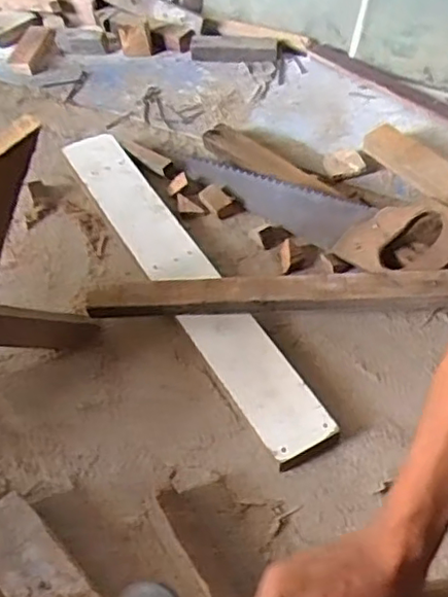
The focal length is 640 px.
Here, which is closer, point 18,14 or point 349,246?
point 349,246

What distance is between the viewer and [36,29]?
101.5 cm

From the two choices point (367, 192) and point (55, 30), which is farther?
point (55, 30)

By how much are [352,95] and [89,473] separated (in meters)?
0.619

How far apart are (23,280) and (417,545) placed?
1.724ft

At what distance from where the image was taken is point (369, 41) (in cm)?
92.7

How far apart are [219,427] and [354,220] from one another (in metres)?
0.271

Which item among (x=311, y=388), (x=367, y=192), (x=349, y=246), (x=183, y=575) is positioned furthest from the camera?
(x=367, y=192)

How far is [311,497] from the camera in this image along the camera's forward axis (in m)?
0.523

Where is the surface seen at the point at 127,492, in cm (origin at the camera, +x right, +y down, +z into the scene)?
(-8.4, 16.8, 54.4)

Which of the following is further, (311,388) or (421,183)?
(421,183)

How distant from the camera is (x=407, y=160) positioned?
75.7 cm

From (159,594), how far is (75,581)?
180 mm

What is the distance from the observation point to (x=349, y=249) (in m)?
0.685

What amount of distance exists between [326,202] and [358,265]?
8.4 cm

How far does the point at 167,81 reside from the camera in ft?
3.087

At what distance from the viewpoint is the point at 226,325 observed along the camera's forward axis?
63.7cm

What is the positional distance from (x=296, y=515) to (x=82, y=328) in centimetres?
28.2

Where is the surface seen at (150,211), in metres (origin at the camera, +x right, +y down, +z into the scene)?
(-0.080, -0.094, 0.758)

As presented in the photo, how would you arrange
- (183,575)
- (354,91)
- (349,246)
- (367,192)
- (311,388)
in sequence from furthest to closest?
(354,91) > (367,192) > (349,246) > (311,388) > (183,575)

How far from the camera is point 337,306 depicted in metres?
0.624

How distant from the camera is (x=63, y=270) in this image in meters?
0.729

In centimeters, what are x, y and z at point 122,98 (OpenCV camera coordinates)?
(-13.0, -25.8, 91.7)
